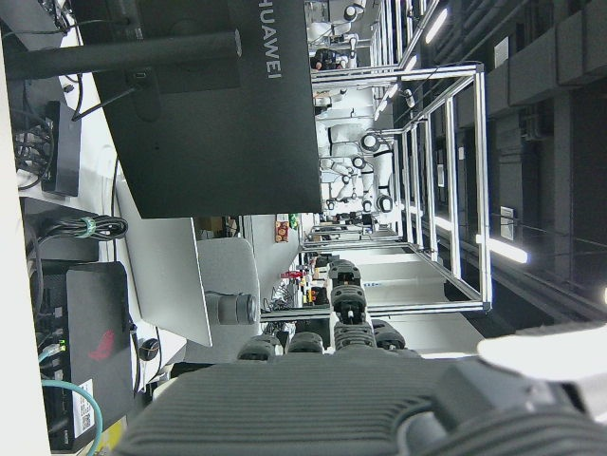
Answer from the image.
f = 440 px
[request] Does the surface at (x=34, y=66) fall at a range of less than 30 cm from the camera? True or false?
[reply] false
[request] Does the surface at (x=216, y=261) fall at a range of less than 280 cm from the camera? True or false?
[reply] true
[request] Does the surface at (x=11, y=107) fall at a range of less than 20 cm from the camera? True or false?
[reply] false
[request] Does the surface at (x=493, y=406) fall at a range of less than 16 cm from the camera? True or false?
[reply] true
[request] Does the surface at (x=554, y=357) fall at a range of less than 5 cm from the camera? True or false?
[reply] false
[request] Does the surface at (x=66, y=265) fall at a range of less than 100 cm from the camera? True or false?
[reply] true
